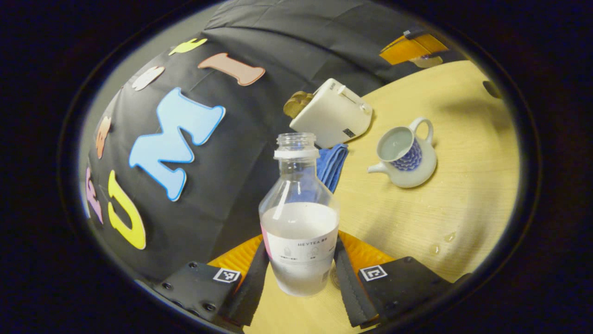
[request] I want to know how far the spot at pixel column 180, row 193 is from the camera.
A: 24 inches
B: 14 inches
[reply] B
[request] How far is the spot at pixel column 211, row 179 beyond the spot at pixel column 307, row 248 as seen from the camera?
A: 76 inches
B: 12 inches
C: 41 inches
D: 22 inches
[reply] B
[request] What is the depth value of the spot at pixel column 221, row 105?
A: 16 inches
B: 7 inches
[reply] A
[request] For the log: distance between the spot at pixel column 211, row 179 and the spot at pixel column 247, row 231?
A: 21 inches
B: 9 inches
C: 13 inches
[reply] B
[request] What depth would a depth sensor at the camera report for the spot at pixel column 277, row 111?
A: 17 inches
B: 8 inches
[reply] A
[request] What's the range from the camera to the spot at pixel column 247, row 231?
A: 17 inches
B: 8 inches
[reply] A
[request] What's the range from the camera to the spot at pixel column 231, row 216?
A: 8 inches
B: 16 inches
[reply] B
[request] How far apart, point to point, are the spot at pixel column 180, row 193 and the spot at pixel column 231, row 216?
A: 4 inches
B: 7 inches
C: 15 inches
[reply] B
